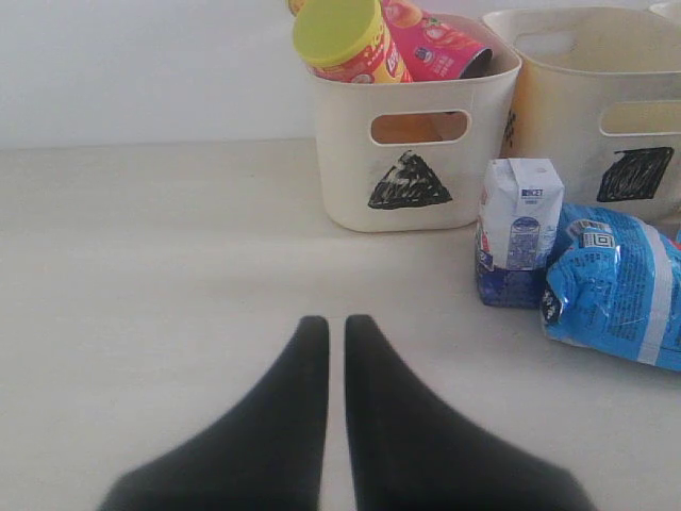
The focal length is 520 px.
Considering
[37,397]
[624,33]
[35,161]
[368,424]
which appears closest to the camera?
[368,424]

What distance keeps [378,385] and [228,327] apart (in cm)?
32.3

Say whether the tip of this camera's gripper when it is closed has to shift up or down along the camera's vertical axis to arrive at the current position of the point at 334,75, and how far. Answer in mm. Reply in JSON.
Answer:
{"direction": "up", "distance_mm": 151}

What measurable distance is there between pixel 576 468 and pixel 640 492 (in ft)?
0.102

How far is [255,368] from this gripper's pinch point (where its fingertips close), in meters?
0.249

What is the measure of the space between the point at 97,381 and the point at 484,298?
0.907ft

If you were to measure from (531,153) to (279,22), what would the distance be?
326 mm

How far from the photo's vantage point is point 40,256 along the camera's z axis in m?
0.481

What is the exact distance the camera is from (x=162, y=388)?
0.344m

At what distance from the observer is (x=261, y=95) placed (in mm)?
656

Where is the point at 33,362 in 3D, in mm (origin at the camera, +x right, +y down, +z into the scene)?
(-213, 91, 369)

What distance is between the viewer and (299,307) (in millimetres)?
406

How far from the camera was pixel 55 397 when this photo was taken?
0.342 meters

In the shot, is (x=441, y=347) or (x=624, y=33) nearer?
(x=441, y=347)

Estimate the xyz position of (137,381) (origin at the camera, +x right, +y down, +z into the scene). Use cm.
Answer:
(-13.3, 9.9, 35.0)

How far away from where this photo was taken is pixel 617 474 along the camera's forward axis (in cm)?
28.2

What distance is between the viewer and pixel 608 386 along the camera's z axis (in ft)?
1.084

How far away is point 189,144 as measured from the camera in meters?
0.689

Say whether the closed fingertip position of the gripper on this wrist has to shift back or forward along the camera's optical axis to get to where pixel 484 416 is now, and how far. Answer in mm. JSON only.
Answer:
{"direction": "forward", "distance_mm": 196}

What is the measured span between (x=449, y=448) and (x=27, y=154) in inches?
29.48

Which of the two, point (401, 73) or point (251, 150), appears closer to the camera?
point (401, 73)

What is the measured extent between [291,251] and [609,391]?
26.7 cm

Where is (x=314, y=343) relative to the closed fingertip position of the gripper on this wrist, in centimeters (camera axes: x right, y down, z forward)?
(-0.6, -1.0, -1.7)

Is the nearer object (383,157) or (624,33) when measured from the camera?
(383,157)

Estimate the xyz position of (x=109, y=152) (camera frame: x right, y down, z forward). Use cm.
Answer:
(-29.3, -10.1, 67.3)

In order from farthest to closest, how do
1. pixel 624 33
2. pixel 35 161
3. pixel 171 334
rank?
pixel 35 161
pixel 624 33
pixel 171 334

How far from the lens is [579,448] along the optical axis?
0.296m
